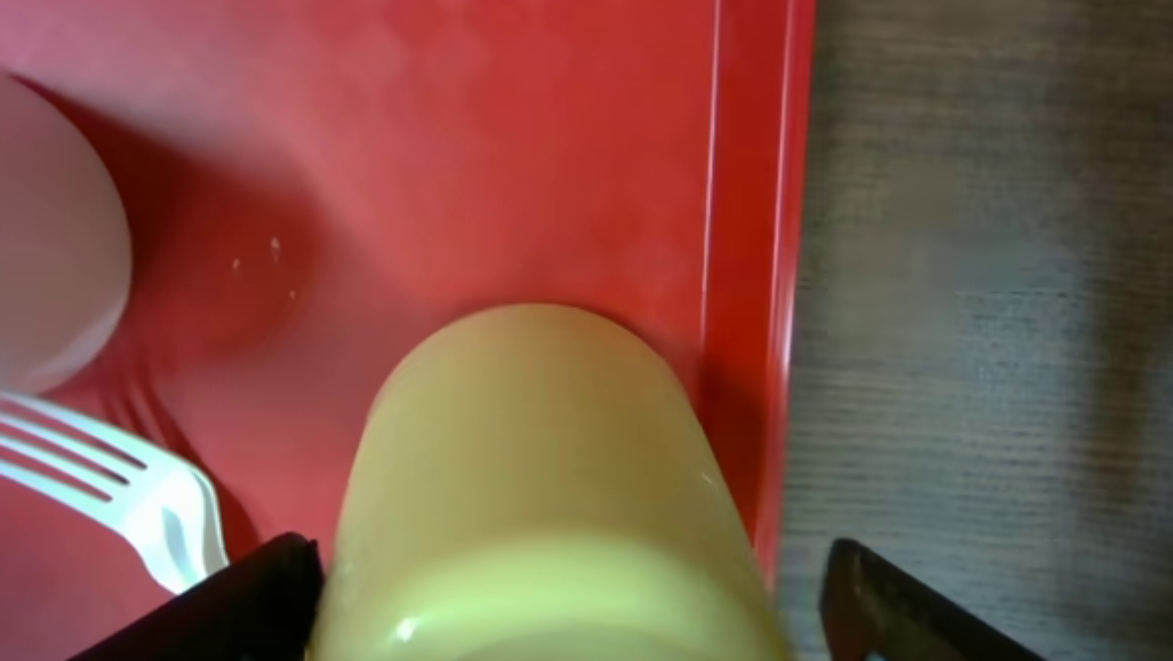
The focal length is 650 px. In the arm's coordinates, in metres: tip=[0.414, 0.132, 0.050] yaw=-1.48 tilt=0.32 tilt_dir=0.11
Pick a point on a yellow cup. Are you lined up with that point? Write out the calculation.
Yellow cup: at (543, 570)
Spot straight below the gripper: (565, 567)
Gap right in the picture ≈ -0.002 m
Gap up in the picture ≈ 0.011 m
Picture right, in the arm's axes = (cos(yaw), sin(yaw)) = (cos(-1.48), sin(-1.48)) = (0.091, -0.996)
Picture up, in the arm's axes = (-sin(yaw), cos(yaw)) = (0.996, 0.091)
Move = gap right × picture right + gap up × picture up = -0.002 × (0.091, -0.996) + 0.011 × (0.996, 0.091) = (0.011, 0.003) m
Goal = tip + move = (0.414, 0.132) + (0.011, 0.003) = (0.425, 0.135) m
Distance to move = √(0.011² + 0.003²) = 0.011 m
Lined up (within 0.02 m)? 0.011 < 0.02, so yes
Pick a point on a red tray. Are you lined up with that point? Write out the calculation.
Red tray: at (409, 148)
Spot straight below the gripper: (565, 567)
Gap right in the picture ≈ -0.037 m
Gap up in the picture ≈ 0.070 m
Picture right, in the arm's axes = (cos(yaw), sin(yaw)) = (cos(-1.48), sin(-1.48)) = (0.091, -0.996)
Picture up, in the arm's axes = (-sin(yaw), cos(yaw)) = (0.996, 0.091)
Move = gap right × picture right + gap up × picture up = -0.037 × (0.091, -0.996) + 0.070 × (0.996, 0.091) = (0.066, 0.043) m
Goal = tip + move = (0.414, 0.132) + (0.066, 0.043) = (0.480, 0.175) m
Distance to move = √(0.066² + 0.043²) = 0.079 m
Lined up (within 0.02 m)? 0.079 ≥ 0.02, so no
